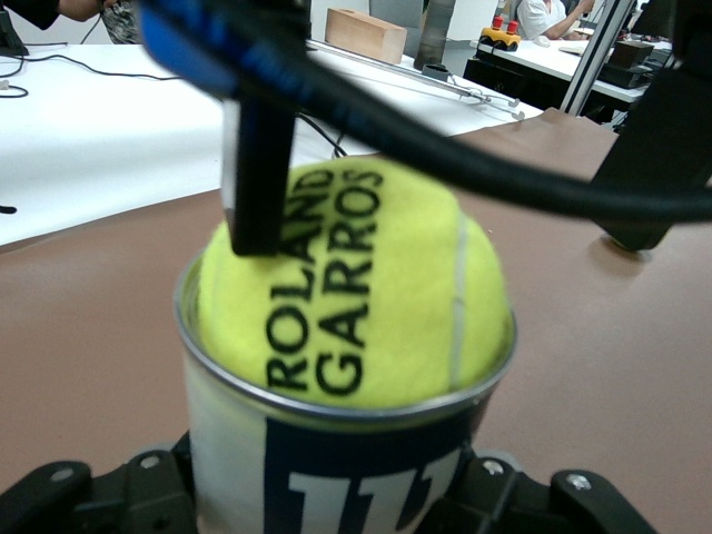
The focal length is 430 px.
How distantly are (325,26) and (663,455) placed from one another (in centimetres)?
132.3

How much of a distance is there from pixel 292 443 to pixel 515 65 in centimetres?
187.6

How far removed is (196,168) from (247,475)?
550 millimetres

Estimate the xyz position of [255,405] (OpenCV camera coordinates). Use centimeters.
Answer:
(-1.7, 2.1, 6.9)

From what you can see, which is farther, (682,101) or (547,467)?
(547,467)

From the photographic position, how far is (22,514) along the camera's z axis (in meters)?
0.080

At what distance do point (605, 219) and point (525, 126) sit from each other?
945 millimetres

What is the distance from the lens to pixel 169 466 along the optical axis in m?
0.092

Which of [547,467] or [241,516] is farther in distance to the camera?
[547,467]

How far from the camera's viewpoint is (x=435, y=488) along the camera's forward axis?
0.086m

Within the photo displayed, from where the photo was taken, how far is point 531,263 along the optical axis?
50.0 cm

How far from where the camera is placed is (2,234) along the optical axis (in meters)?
0.403

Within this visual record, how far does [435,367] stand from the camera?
72mm

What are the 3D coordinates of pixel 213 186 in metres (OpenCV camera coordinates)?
(-0.183, -0.107, 0.537)

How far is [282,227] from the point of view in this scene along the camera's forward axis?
0.238ft

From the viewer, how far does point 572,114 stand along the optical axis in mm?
1017

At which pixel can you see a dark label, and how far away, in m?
[333, 467], 0.074 m
